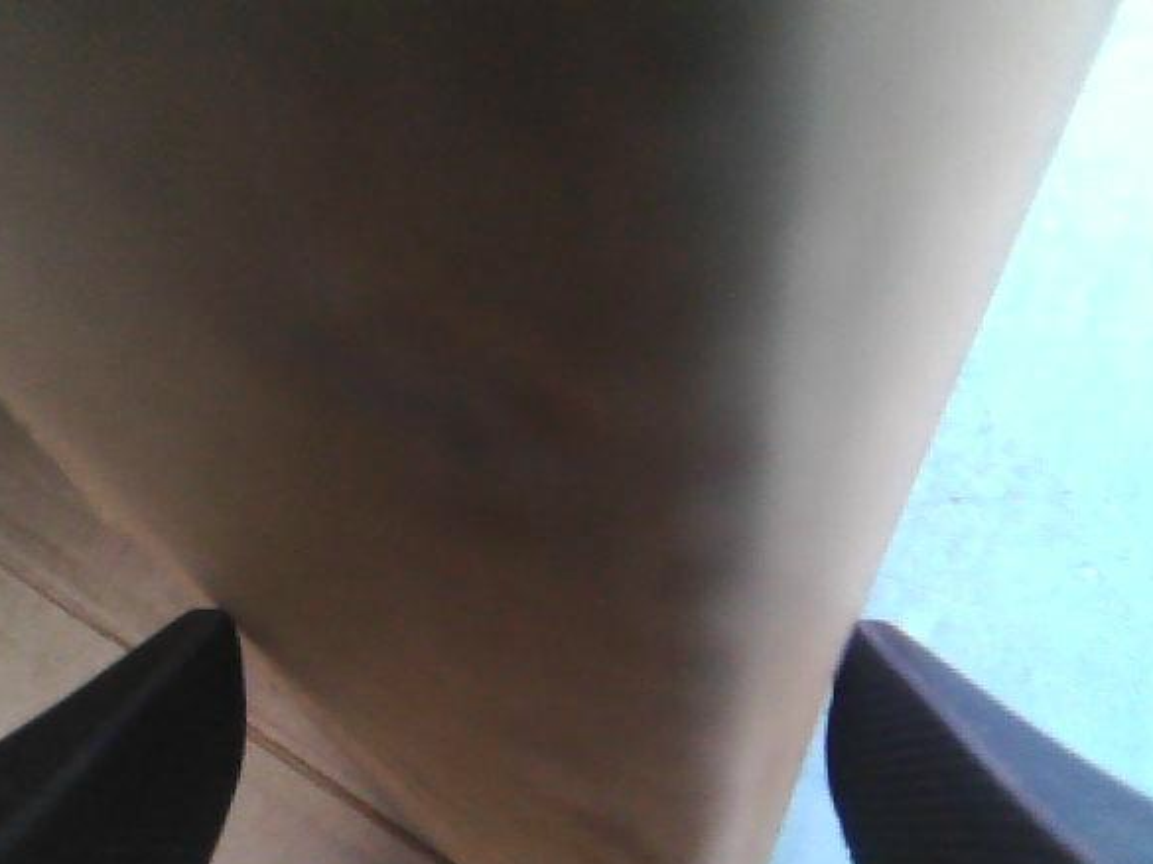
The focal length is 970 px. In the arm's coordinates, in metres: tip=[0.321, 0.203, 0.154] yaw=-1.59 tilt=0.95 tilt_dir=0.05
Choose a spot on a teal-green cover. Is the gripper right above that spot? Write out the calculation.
Teal-green cover: at (1063, 494)
Going straight down, the gripper lands at: (564, 807)
Error right in the image ≈ 0.105 m
Error up in the image ≈ 0.063 m
Image right, in the arm's axes = (cos(yaw), sin(yaw)) = (cos(-1.59), sin(-1.59)) = (-0.019, -1.000)
Image up, in the arm's axes = (-sin(yaw), cos(yaw)) = (1.000, -0.019)
Move = error right · image right + error up · image up = 0.105 · (-0.019, -1.000) + 0.063 · (1.000, -0.019) = (0.061, -0.106) m
Target = tip + move = (0.321, 0.203) + (0.061, -0.106) = (0.382, 0.097) m
Length of the move = √(0.061² + (-0.106)²) = 0.122 m
Lined up (within 0.02 m)? 0.122 ≥ 0.02, so no
